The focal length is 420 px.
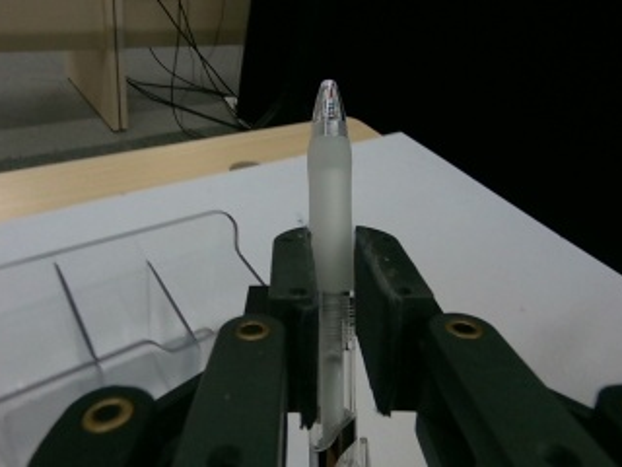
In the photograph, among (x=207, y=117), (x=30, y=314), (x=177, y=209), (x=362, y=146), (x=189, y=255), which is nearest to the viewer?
(x=30, y=314)

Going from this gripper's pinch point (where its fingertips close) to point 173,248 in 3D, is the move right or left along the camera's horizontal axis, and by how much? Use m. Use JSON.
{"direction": "left", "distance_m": 0.077}

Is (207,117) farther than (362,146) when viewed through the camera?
Yes

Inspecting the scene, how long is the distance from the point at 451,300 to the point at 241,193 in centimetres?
22.0

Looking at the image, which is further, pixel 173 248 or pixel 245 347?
pixel 173 248

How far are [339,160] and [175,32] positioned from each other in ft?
5.747

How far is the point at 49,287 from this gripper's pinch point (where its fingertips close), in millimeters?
130

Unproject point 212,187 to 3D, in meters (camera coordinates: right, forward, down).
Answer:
(-0.097, 0.414, -0.045)

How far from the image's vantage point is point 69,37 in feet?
4.594

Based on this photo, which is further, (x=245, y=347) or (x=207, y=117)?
(x=207, y=117)

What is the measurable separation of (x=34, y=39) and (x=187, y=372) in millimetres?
1589

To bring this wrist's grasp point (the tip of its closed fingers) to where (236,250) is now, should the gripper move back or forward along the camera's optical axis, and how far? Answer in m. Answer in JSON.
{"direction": "forward", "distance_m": 0.113}

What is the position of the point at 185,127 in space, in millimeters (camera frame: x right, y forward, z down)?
(-550, 1827, -464)

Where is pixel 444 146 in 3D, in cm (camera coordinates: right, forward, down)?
(34.6, 111.2, -22.6)

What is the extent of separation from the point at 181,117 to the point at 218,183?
1616mm

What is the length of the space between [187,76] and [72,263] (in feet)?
6.651

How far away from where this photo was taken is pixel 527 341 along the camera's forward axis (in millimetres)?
352

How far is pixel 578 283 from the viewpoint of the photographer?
0.435 meters

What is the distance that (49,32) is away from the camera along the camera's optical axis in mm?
1354

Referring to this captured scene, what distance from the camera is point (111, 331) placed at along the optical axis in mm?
211

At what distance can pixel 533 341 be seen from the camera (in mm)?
354

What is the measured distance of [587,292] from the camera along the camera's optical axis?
42.5cm

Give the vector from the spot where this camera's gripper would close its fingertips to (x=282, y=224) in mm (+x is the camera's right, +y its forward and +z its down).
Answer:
(-33, 282, -16)

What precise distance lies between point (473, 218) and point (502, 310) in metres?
0.139

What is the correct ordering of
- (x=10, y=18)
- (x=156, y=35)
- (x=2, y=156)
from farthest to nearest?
(x=156, y=35), (x=2, y=156), (x=10, y=18)

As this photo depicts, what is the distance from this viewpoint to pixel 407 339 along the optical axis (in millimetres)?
68

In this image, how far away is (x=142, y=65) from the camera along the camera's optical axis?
6.451 feet
